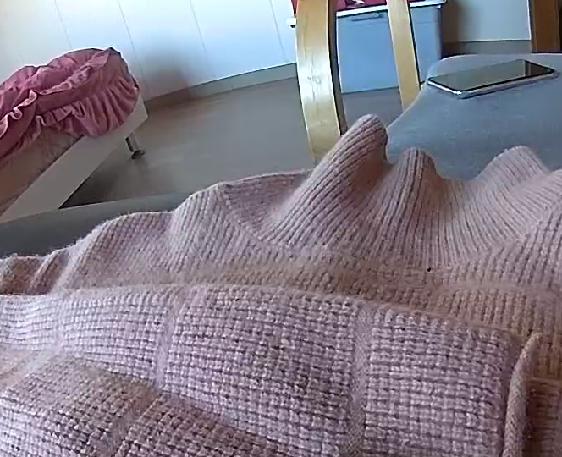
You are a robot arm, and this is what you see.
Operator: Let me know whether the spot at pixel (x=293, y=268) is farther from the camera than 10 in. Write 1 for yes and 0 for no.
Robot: 0
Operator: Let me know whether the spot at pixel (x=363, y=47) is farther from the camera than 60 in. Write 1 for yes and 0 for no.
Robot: 1
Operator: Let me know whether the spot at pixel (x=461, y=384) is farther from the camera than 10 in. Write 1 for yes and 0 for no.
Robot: 0
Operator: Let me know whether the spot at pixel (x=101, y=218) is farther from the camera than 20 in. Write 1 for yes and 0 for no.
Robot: 0
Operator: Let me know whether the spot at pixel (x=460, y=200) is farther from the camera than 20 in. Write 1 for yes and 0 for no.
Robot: 0
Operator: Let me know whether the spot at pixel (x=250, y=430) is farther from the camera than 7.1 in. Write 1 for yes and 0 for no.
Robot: 0
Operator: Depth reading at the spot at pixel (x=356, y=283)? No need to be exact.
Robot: 8 in
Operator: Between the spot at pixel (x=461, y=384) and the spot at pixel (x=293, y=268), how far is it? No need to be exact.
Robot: 4 in
